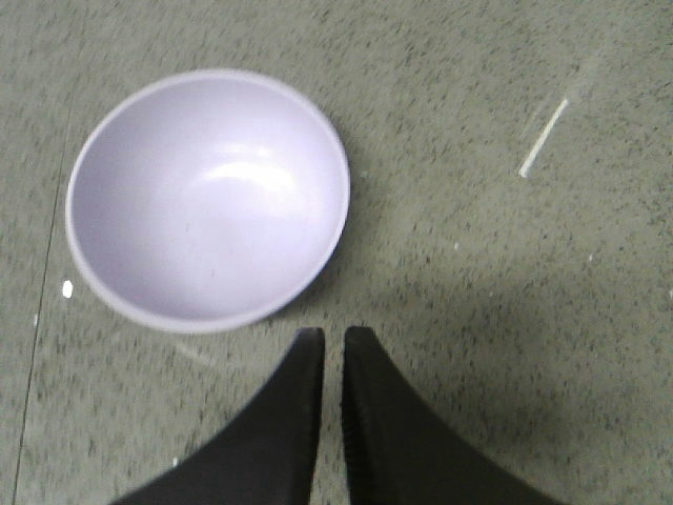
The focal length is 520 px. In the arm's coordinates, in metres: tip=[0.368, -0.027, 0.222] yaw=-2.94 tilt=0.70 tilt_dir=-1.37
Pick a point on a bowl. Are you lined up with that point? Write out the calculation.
Bowl: at (206, 202)
Where the gripper would land if it went straight down: (327, 391)
Offset right in the image ≈ -0.071 m
Offset up in the image ≈ 0.102 m
Image right, in the arm's axes = (cos(yaw), sin(yaw)) = (cos(-2.94), sin(-2.94)) = (-0.980, -0.200)
Image up, in the arm's axes = (-sin(yaw), cos(yaw)) = (0.200, -0.980)
Move = offset right × image right + offset up × image up = -0.071 × (-0.980, -0.200) + 0.102 × (0.200, -0.980) = (0.090, -0.086) m
Target = tip + move = (0.368, -0.027) + (0.090, -0.086) = (0.458, -0.113) m
Length of the move = √(0.090² + (-0.086)²) = 0.124 m
Lined up (within 0.02 m)? 0.124 ≥ 0.02, so no
